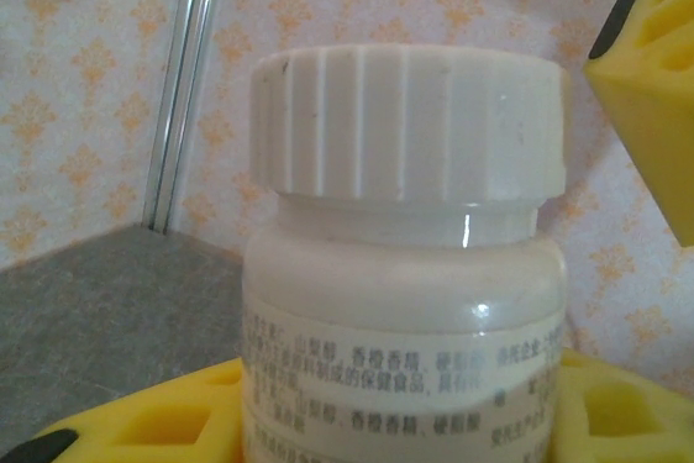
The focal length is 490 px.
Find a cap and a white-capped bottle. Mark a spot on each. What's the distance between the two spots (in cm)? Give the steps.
Cap: pixel (408, 120), depth ≈ 5.5 cm
White-capped bottle: pixel (404, 299), depth ≈ 5.4 cm
Difference across the image ≈ 2.0 cm
Depth difference = 5.5 − 5.4 = 0.1 cm
Total distance = √(difference across the image² + depth difference²) = √(2.0² + 0.1²) = 2.0 cm
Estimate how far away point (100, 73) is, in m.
0.555
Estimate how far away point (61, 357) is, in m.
0.416
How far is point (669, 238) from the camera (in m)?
0.594
